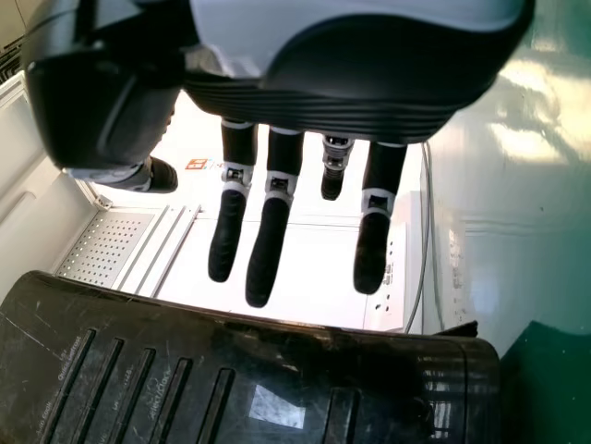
| lens-to-pixel (30, 314) distance | 14.5 centimeters |
| pixel (102, 410) depth from viewpoint | 10.7 centimeters |
| distance pixel (92, 419) to pixel (95, 297) | 6.9 centimeters |
